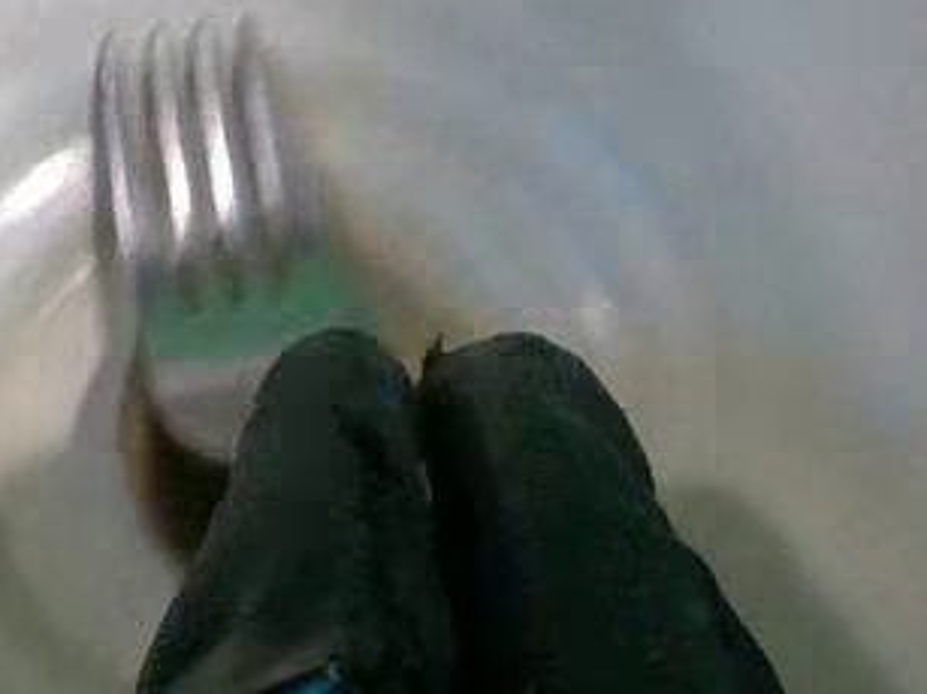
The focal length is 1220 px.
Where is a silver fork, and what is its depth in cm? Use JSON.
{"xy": [230, 270], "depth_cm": 14.3}
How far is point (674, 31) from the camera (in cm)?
13.6
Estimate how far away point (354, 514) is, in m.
0.068
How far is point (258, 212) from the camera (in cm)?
14.6
